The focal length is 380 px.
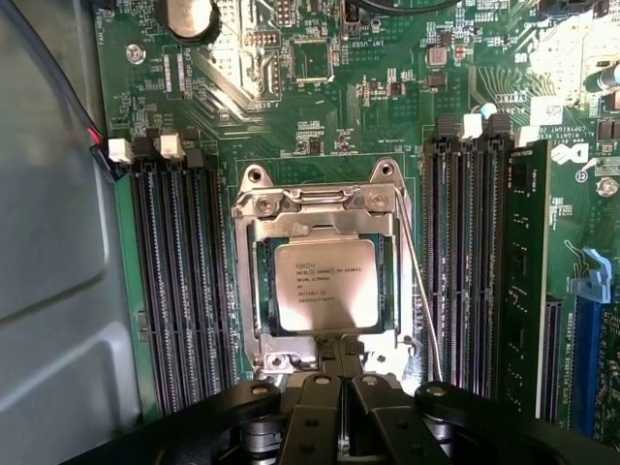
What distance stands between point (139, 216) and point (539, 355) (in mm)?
169

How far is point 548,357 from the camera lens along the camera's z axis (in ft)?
0.539

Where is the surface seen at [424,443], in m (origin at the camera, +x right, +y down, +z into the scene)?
(0.023, 0.041, 0.075)

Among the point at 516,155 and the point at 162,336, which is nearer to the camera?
the point at 516,155

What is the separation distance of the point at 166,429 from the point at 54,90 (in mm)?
124

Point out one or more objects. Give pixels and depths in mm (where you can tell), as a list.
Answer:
- cpu (324,286): 162 mm
- green motherboard (387,107): 158 mm
- thin wire lever (422,291)

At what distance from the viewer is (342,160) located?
162mm

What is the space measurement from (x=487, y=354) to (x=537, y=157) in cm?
8.8

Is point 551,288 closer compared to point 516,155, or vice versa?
point 516,155

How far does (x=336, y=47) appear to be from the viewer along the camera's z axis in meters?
0.155

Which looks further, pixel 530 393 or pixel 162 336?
pixel 162 336

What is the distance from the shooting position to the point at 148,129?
0.533 feet

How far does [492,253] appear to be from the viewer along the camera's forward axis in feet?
0.534

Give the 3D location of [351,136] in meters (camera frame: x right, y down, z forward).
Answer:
(0.017, -0.042, 0.160)

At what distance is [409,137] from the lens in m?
0.160

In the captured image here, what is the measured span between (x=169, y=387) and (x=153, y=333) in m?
0.028

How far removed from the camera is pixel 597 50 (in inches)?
6.01

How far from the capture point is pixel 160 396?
7.05 inches
